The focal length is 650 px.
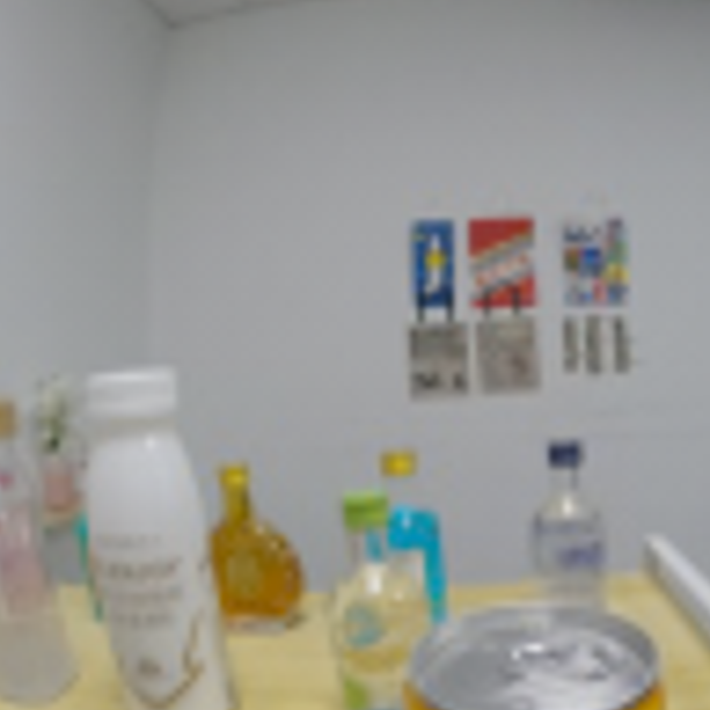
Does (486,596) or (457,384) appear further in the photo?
(457,384)

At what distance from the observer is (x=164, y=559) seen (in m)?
0.230

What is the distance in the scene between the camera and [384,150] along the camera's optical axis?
6.796 ft

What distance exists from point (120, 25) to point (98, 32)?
0.158m

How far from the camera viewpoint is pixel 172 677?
0.226m

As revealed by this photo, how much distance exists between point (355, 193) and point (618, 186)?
86.7 centimetres

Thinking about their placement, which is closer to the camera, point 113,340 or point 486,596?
point 486,596

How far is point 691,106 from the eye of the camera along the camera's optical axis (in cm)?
188.7

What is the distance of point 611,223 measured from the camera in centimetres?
193.4

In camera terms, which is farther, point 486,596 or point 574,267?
point 574,267

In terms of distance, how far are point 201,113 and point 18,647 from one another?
2238 mm

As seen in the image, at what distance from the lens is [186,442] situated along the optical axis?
7.138ft

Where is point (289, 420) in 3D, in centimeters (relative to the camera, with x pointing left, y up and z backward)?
(22.4, -21.2, -211.1)

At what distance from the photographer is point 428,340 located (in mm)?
2032

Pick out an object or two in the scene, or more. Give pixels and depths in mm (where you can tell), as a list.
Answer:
- amber bottle [252,559]: 338 mm
- blue-capped bottle [406,537]: 315 mm
- white bottle [142,552]: 227 mm
- clear water bottle [567,516]

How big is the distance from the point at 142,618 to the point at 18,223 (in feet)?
5.089

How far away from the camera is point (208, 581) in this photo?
0.815ft

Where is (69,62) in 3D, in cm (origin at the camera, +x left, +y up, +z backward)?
(90.8, 87.0, -161.0)
